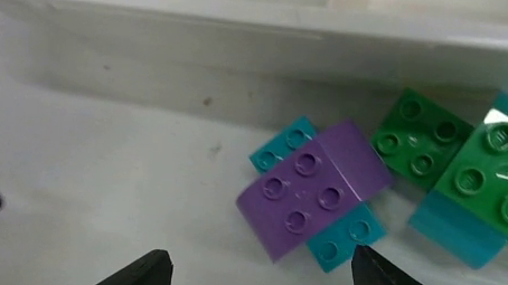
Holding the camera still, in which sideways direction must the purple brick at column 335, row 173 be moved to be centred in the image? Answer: Left
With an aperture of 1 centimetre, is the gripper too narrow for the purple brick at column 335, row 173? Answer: Yes
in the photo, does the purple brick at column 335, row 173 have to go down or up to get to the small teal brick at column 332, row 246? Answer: Down
